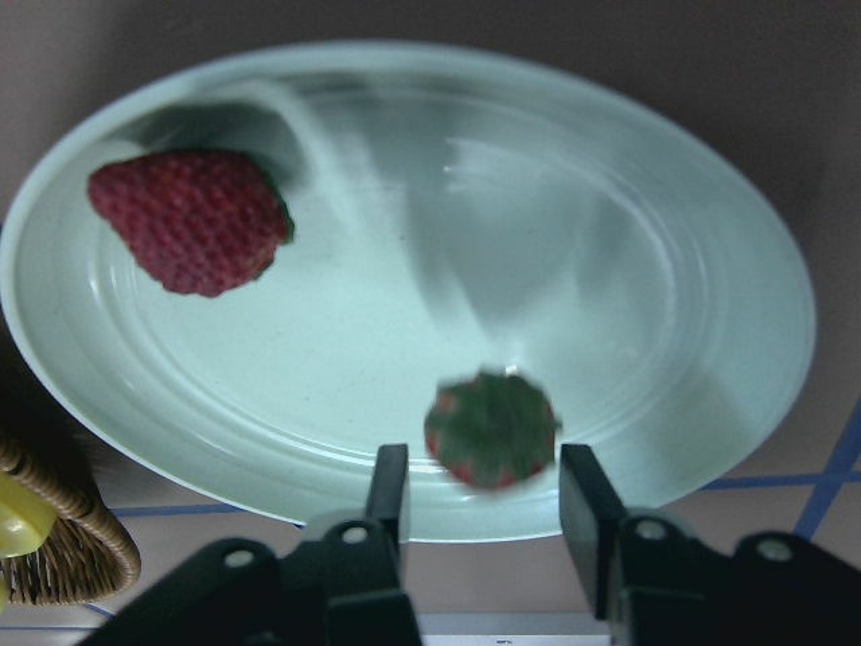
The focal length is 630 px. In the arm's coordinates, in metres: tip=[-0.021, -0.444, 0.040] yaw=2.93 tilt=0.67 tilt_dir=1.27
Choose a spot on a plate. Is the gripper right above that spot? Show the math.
Plate: pixel (501, 216)
Going straight down, the gripper lands at: (486, 474)
Gap right in the picture ≈ 0.001 m
Gap up in the picture ≈ 0.053 m
Picture right, in the arm's axes = (cos(yaw), sin(yaw)) = (cos(2.93), sin(2.93)) = (-0.978, 0.210)
Picture up, in the arm's axes = (-sin(yaw), cos(yaw)) = (-0.210, -0.978)
Move = gap right * picture right + gap up * picture up = 0.001 * (-0.978, 0.210) + 0.053 * (-0.210, -0.978) = (-0.012, -0.052) m
Goal = tip + move = (-0.021, -0.444) + (-0.012, -0.052) = (-0.033, -0.496) m
Distance to move = sqrt((-0.012)^2 + (-0.052)^2) = 0.053 m
Lined up (within 0.02 m)? 0.053 >= 0.02, so no
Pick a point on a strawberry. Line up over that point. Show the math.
Strawberry: pixel (202, 218)
Going straight down, the gripper lands at: (486, 474)
Gap right in the picture ≈ -0.055 m
Gap up in the picture ≈ 0.070 m
Picture right, in the arm's axes = (cos(yaw), sin(yaw)) = (cos(2.93), sin(2.93)) = (-0.978, 0.210)
Picture up, in the arm's axes = (-sin(yaw), cos(yaw)) = (-0.210, -0.978)
Move = gap right * picture right + gap up * picture up = -0.055 * (-0.978, 0.210) + 0.070 * (-0.210, -0.978) = (0.039, -0.080) m
Goal = tip + move = (-0.021, -0.444) + (0.039, -0.080) = (0.018, -0.524) m
Distance to move = sqrt(0.039^2 + (-0.080)^2) = 0.089 m
Lined up to begin with (within 0.02 m)? 0.089 >= 0.02, so no
